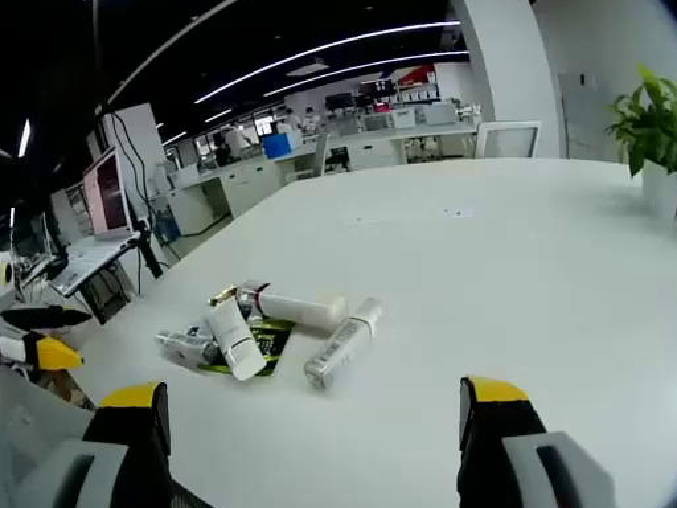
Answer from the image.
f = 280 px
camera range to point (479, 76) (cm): 206
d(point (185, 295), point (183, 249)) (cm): 319
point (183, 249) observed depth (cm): 322
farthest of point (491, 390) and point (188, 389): point (188, 389)
